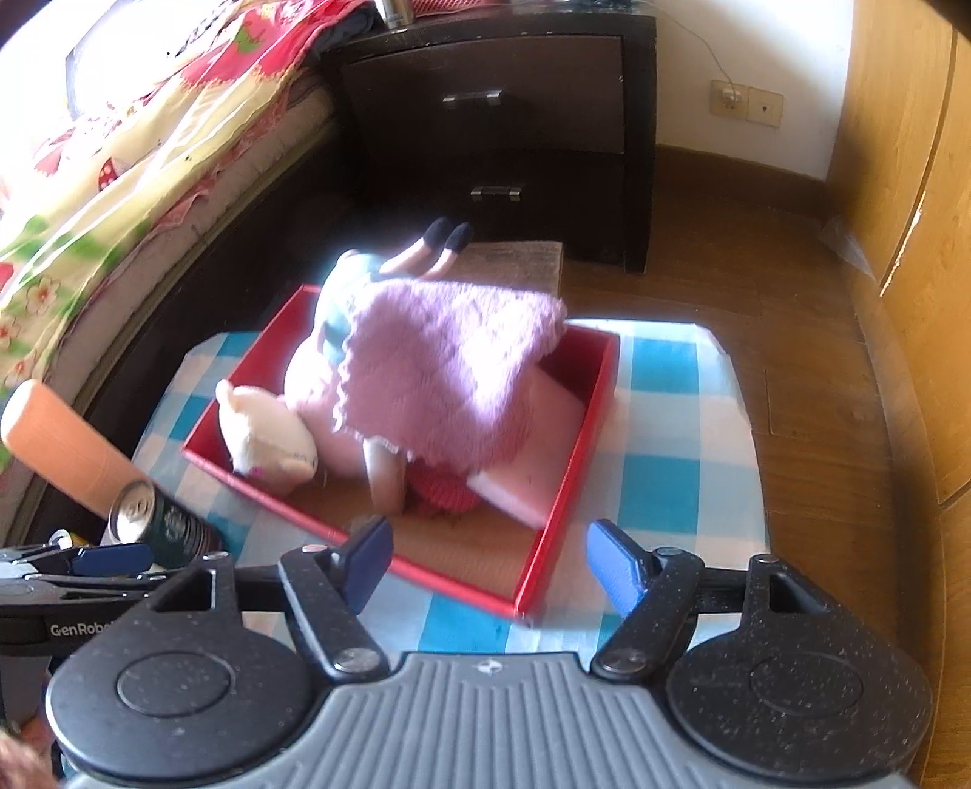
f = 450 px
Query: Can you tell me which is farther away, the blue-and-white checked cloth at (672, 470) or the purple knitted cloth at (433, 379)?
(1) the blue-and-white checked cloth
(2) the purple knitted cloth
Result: (1) the blue-and-white checked cloth
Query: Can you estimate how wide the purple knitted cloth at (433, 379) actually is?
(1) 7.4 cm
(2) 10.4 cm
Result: (2) 10.4 cm
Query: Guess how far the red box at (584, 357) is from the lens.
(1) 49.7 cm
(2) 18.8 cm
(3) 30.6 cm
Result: (3) 30.6 cm
